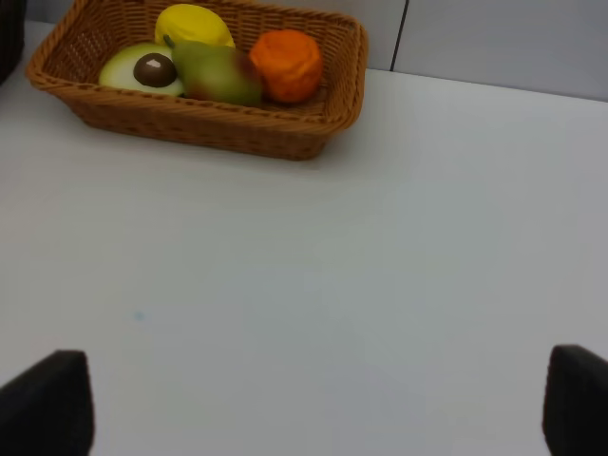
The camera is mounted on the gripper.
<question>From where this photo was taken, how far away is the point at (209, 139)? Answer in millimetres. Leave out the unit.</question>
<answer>534</answer>
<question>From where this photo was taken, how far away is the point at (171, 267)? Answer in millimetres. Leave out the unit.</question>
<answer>456</answer>
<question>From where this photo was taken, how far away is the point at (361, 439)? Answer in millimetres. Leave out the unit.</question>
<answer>376</answer>
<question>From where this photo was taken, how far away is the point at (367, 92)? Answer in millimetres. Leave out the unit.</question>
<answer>641</answer>
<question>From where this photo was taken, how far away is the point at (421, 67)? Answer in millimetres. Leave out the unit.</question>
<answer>663</answer>
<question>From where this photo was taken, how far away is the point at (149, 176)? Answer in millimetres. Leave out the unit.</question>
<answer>523</answer>
